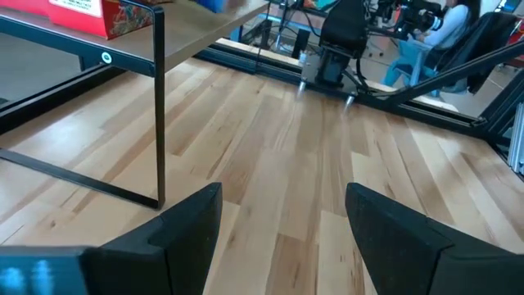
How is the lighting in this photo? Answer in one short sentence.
The scene is brightly and fairly evenly lit.

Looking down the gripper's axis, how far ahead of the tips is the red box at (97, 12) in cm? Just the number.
9.9

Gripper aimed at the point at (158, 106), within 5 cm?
no

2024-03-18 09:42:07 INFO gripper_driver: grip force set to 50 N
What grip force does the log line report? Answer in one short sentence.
The log reports a grip force of 50 N.

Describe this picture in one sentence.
A black gripper's two fingers reach over a light wood-plank surface with a black-framed shelf on the left, while dark equipment and a seated person appear in the background.

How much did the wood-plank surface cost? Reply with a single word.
Unknown

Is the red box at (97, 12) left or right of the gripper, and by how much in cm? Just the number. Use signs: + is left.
+12.2

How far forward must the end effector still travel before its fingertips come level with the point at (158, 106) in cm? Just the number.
9.5

